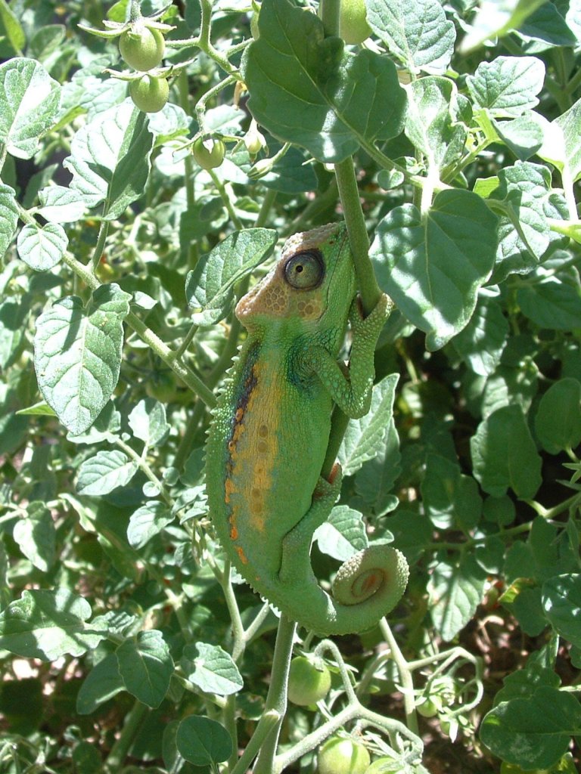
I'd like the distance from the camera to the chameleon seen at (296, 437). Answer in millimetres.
289 mm
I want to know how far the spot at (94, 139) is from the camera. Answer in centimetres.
30.6 cm
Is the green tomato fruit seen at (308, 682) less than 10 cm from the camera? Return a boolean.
False
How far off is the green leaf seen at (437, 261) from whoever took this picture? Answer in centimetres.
23.9 cm
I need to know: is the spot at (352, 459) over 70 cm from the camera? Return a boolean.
False
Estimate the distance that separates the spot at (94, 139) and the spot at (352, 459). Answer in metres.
0.106 m
